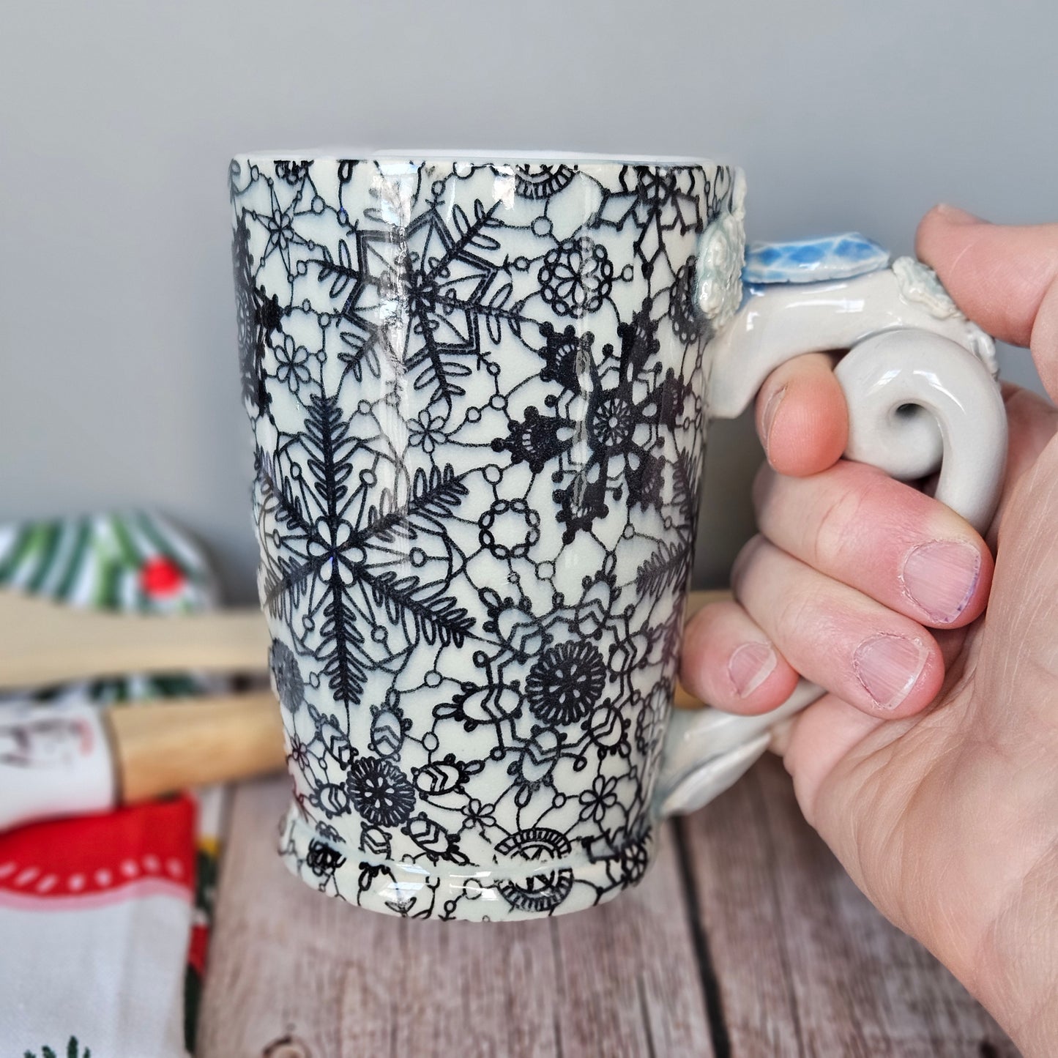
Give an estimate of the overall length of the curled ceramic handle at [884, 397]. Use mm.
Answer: 104 millimetres
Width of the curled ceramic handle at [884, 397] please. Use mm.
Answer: 55 millimetres
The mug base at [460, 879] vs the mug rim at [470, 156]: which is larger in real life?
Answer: The mug rim
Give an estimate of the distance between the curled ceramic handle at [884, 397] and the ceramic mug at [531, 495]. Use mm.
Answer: 71 millimetres
